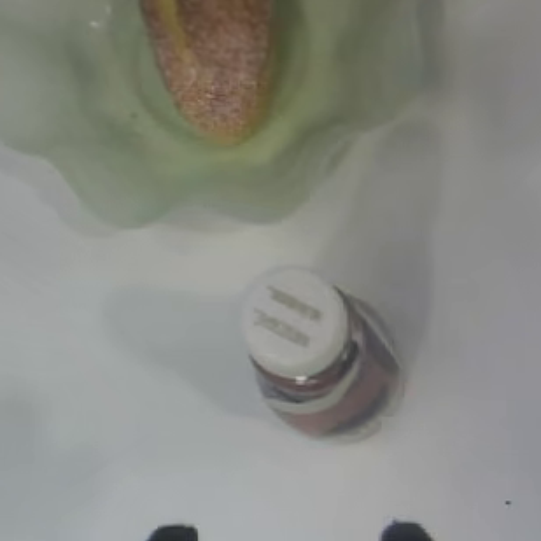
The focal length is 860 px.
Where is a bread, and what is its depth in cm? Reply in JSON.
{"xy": [209, 16], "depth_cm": 38.3}
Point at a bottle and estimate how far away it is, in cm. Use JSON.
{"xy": [323, 349], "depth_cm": 25.3}
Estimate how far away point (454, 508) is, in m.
0.40
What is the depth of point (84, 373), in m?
0.44
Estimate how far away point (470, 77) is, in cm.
42.4
